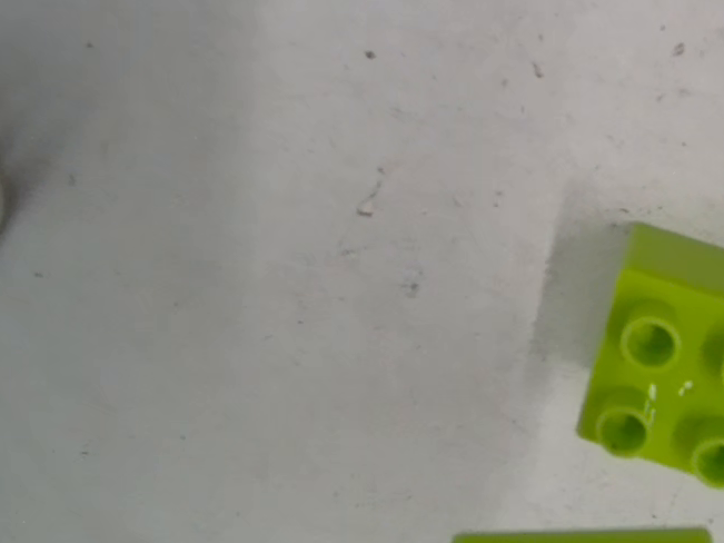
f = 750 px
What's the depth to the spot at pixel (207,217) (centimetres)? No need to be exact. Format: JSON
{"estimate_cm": 15}
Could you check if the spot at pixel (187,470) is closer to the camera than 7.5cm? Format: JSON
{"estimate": false}
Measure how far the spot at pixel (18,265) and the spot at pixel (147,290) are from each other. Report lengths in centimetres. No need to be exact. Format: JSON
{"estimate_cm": 3}
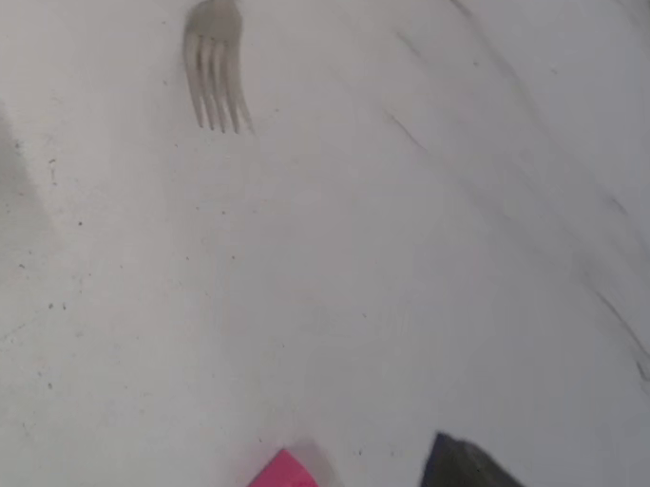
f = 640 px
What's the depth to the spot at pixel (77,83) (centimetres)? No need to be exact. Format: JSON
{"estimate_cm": 25}
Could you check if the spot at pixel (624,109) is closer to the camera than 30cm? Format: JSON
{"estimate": false}
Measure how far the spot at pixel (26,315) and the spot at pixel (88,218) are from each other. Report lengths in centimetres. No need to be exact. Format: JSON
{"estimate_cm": 5}
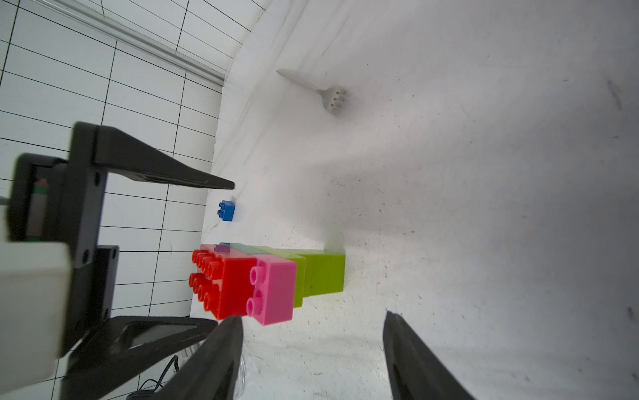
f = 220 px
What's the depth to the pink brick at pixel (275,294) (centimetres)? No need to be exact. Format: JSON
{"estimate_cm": 13}
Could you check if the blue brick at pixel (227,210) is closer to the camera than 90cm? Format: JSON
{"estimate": true}
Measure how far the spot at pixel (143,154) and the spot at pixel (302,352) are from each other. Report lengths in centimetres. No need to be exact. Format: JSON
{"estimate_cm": 22}
